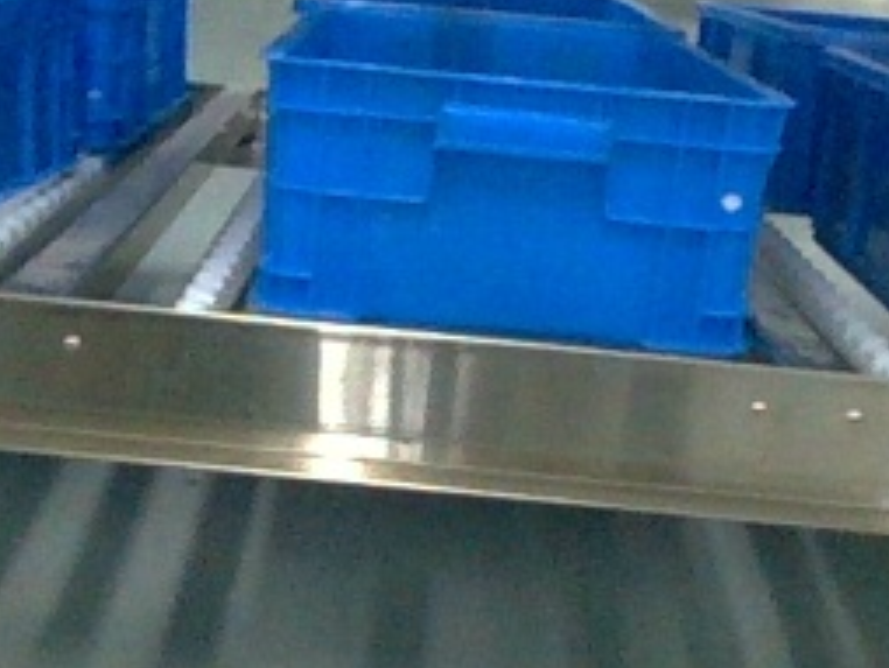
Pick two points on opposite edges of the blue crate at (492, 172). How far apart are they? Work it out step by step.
Real size ~ 29.3 cm
Endpoints: (268, 151), (756, 198)
Size in pixels = sqrt((756 - 268)**2 + (198 - 151)**2) = 490 px
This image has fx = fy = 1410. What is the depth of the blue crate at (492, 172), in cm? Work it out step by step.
Depth = focal length * real size / size in pixels = 1410 * 29.3 / 490 = 84.3 cm
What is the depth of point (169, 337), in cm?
83.1
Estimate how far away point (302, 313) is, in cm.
88.3
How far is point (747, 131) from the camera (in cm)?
83.0
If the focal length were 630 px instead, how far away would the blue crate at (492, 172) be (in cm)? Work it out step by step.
Depth = focal length * real size / size in pixels = 630 * 29.3 / 490 = 37.7 cm
